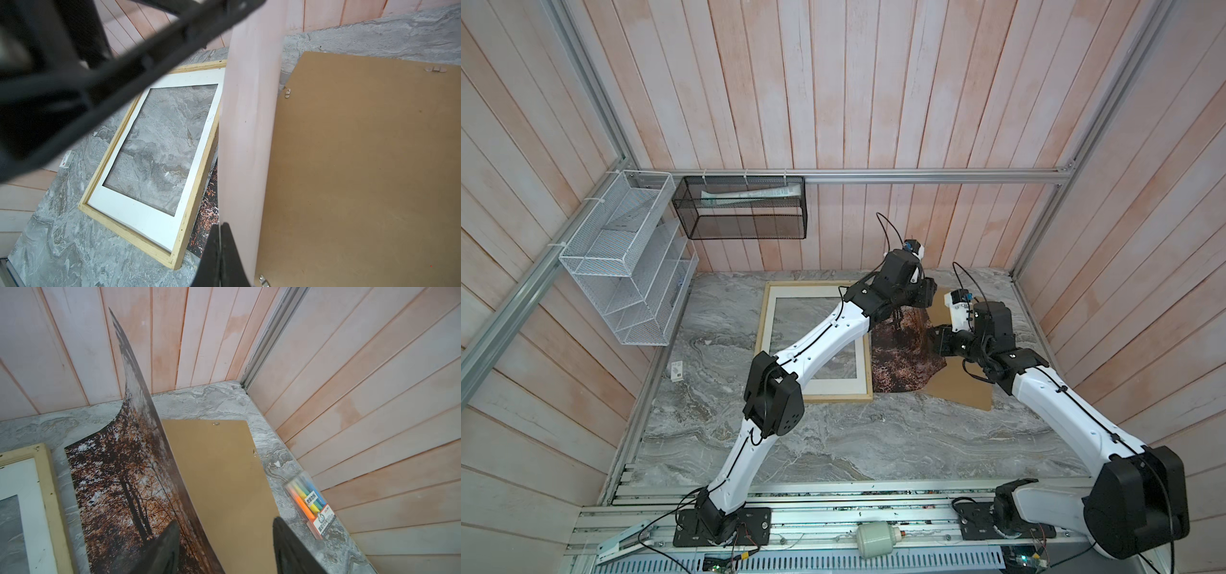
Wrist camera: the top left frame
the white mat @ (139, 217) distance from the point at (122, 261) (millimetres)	78
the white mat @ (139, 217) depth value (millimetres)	347
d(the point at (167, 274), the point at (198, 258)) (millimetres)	66
